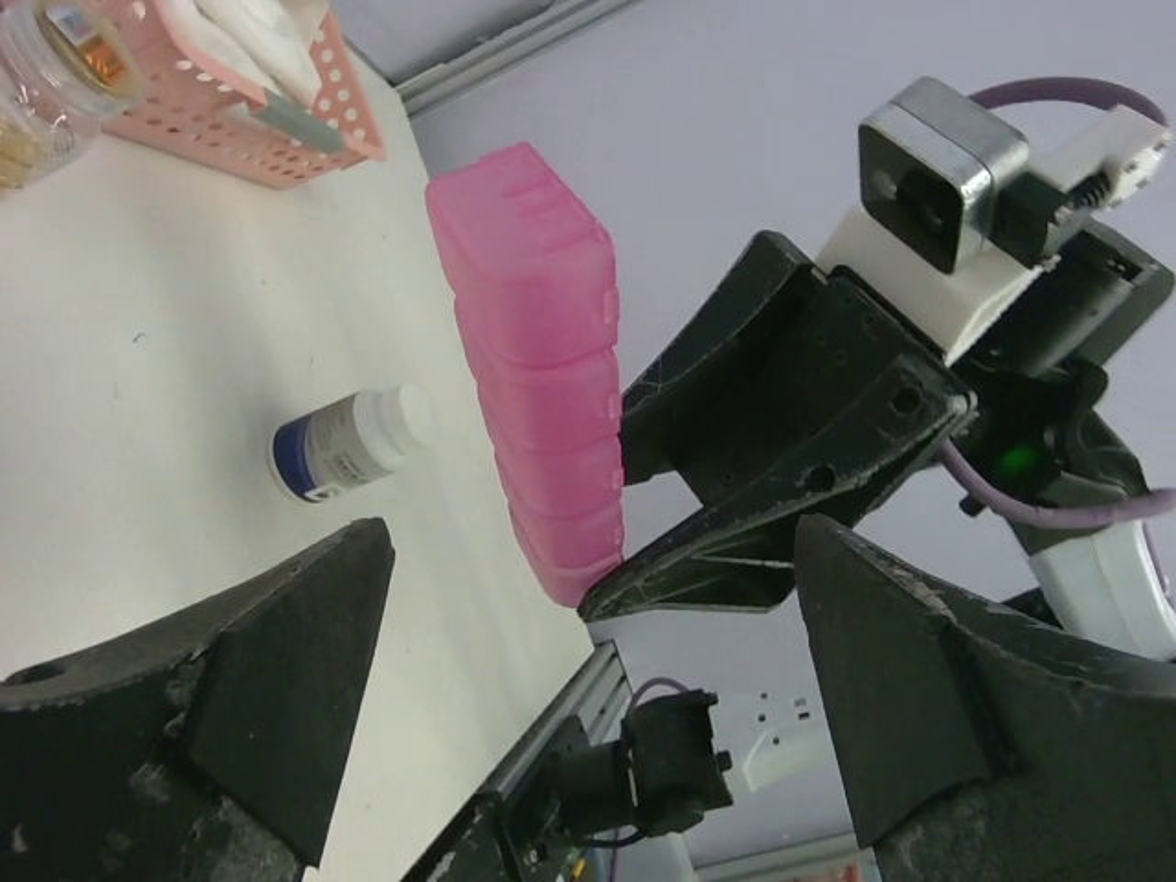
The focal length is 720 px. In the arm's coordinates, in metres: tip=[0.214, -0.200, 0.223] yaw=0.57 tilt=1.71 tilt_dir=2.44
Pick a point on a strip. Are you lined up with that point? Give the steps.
Strip: at (535, 368)
Going straight down, the gripper lands: left of the picture
Error right in the picture ≈ -0.033 m (measured parallel to the ground, though from here the point appears right of the landing spot)
Error up in the picture ≈ 0.011 m
Picture right, in the arm's axes = (cos(yaw), sin(yaw)) = (cos(0.57), sin(0.57)) = (0.842, 0.540)
Picture up, in the arm's axes = (-sin(yaw), cos(yaw)) = (-0.540, 0.842)
Move = error right × picture right + error up × picture up = -0.033 × (0.842, 0.540) + 0.011 × (-0.540, 0.842) = (-0.034, -0.009) m
Goal = tip + move = (0.214, -0.200) + (-0.034, -0.009) = (0.180, -0.209) m
Length of the move = √((-0.034)² + (-0.009)²) = 0.035 m
Lined up (within 0.02 m)? 0.035 ≥ 0.02, so no
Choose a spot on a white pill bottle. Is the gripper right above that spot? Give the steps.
White pill bottle: at (351, 443)
Going straight down, the gripper lands: left of the picture
Error right in the picture ≈ 0.045 m
Error up in the picture ≈ 0.213 m
Picture right, in the arm's axes = (cos(yaw), sin(yaw)) = (cos(0.57), sin(0.57)) = (0.842, 0.540)
Picture up, in the arm's axes = (-sin(yaw), cos(yaw)) = (-0.540, 0.842)
Move = error right × picture right + error up × picture up = 0.045 × (0.842, 0.540) + 0.213 × (-0.540, 0.842) = (-0.077, 0.204) m
Goal = tip + move = (0.214, -0.200) + (-0.077, 0.204) = (0.137, 0.004) m
Length of the move = √((-0.077)² + 0.204²) = 0.218 m
Lined up (within 0.02 m)? 0.218 ≥ 0.02, so no
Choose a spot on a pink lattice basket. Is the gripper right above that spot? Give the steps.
Pink lattice basket: at (278, 138)
Going straight down, the gripper lands: left of the picture
Error right in the picture ≈ -0.102 m (measured parallel to the ground, though from here the point appears right of the landing spot)
Error up in the picture ≈ 0.355 m
Picture right, in the arm's axes = (cos(yaw), sin(yaw)) = (cos(0.57), sin(0.57)) = (0.842, 0.540)
Picture up, in the arm's axes = (-sin(yaw), cos(yaw)) = (-0.540, 0.842)
Move = error right × picture right + error up × picture up = -0.102 × (0.842, 0.540) + 0.355 × (-0.540, 0.842) = (-0.278, 0.244) m
Goal = tip + move = (0.214, -0.200) + (-0.278, 0.244) = (-0.064, 0.044) m
Length of the move = √((-0.278)² + 0.244²) = 0.370 m
Lined up (within 0.02 m)? 0.370 ≥ 0.02, so no
